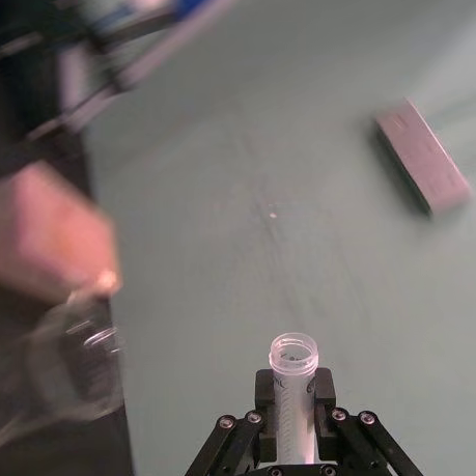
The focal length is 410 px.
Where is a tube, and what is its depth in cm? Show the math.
Position in the image: (292, 398)
Edge pixels: (275, 398), (313, 398)
Apparent size = 313 - 275 = 38 px
Actual size: about 1.4 cm
Distance = focal length * actual size / apparent size = 410 * 1.4 / 38 = 15.1 cm
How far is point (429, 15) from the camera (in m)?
0.981
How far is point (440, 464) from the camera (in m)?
0.640
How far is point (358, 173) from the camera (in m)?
0.868
